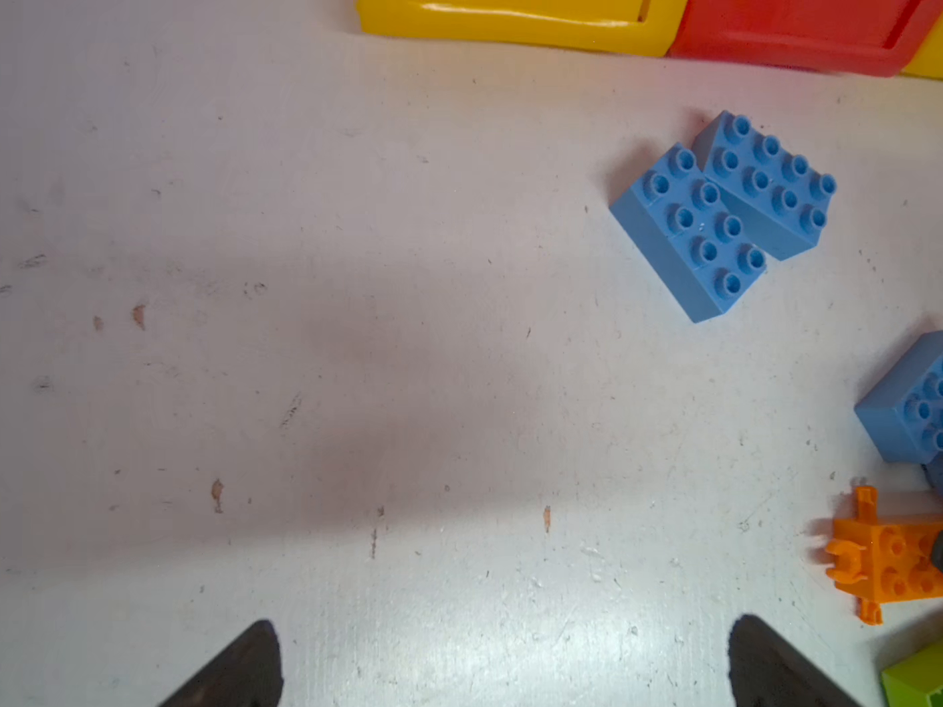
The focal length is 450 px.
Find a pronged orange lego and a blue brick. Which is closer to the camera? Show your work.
Pronged orange lego: pixel (883, 570), depth: about 20.3 cm
Blue brick: pixel (674, 215), depth: about 18.0 cm
Comparison: 18.0 < 20.3
Closer: blue brick
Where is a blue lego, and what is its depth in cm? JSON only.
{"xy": [923, 402], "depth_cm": 20.7}
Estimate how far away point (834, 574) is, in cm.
21.2
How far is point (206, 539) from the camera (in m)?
0.16
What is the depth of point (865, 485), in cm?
22.3
